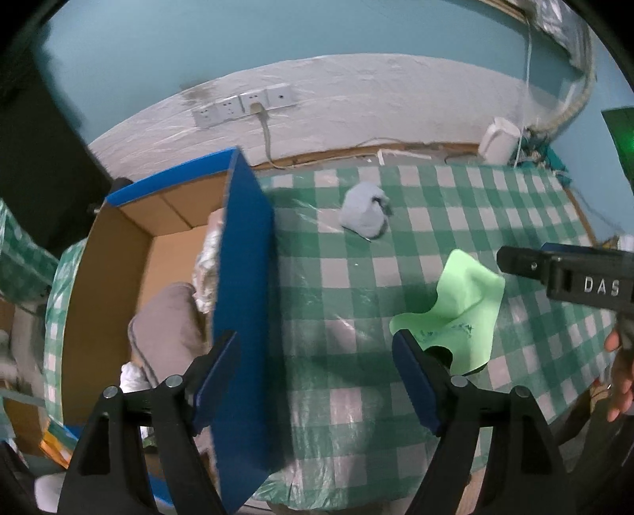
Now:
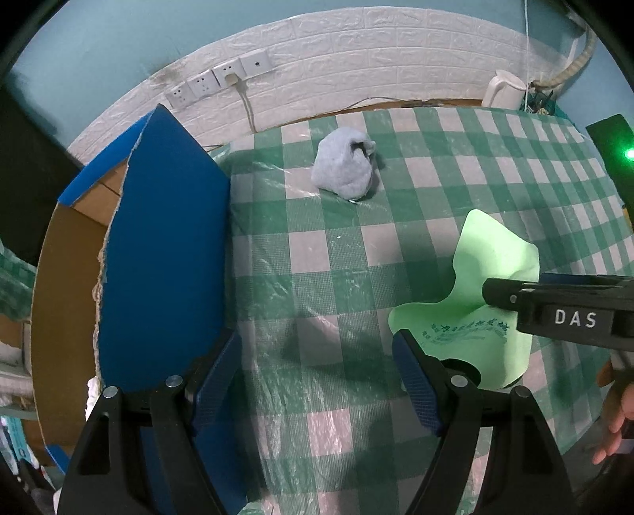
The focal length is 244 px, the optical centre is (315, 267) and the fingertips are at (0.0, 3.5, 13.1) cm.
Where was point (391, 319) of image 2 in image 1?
[391, 325]
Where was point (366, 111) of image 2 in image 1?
[380, 166]
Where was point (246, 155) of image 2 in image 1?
[287, 193]
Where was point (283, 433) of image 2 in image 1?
[312, 405]
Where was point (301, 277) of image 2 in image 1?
[329, 290]
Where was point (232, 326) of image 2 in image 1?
[275, 323]
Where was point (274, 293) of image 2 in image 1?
[309, 300]
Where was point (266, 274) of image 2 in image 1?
[304, 286]
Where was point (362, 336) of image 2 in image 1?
[371, 335]
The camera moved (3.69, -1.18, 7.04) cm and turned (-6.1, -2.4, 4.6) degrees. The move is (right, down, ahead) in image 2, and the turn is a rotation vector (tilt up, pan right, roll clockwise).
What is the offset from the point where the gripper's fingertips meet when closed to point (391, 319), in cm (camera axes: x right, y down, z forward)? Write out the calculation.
In image 1: (391, 325)
Lens distortion: small
Corrected for the turn = (391, 325) rotated by (6.1, 2.4, -4.6) degrees = (404, 292)
Shift in y = 292 - 319 = -27 px
Pixels from centre = 292 - 267 = 25 px
Depth = (focal length × move down - pixels from centre × move ahead) / shift = (244 × (-1.18) - 25 × 7.04) / (-27) = (-287.92 - 176) / (-27) = -463.92 / (-27) = 17.2 cm
Right of the camera ≈ 5.6 cm
Down from the camera ≈ 3.9 cm
From the fingertips = (right, down, depth) - fingertips = (5.6, 3.9, 17.2) - (0.0, 3.5, 13.1) = (5.6, 0.4, 4.1) cm
Between the fingers? no
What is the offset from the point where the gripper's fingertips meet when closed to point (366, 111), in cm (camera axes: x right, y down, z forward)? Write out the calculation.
In image 1: (380, 166)
Lens distortion: too large to triangulate
Depth by eye ≈ 22.0 cm
Right of the camera ≈ 5.5 cm
Down from the camera ≈ -16.8 cm
From the fingertips = (right, down, depth) - fingertips = (5.5, -16.8, 22.0) - (0.0, 3.5, 13.1) = (5.5, -20.3, 8.9) cm
Between the fingers? no
